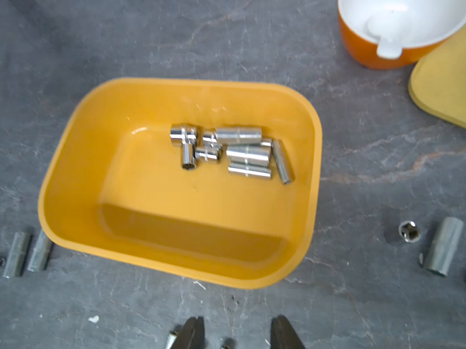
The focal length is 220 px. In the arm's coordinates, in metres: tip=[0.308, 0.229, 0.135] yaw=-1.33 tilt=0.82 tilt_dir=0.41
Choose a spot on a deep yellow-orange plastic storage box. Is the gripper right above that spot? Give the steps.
Deep yellow-orange plastic storage box: at (206, 224)
Going straight down, the gripper lands at: (261, 304)
Error right in the image ≈ -0.055 m
Error up in the image ≈ 0.072 m
Image right, in the arm's axes = (cos(yaw), sin(yaw)) = (cos(-1.33), sin(-1.33)) = (0.238, -0.971)
Image up, in the arm's axes = (-sin(yaw), cos(yaw)) = (0.971, 0.238)
Move = error right * image right + error up * image up = -0.055 * (0.238, -0.971) + 0.072 * (0.971, 0.238) = (0.057, 0.071) m
New position = tip + move = (0.308, 0.229) + (0.057, 0.071) = (0.365, 0.300) m
Length of the move = sqrt(0.057^2 + 0.071^2) = 0.091 m
Lined up (within 0.02 m)? 0.091 >= 0.02, so no
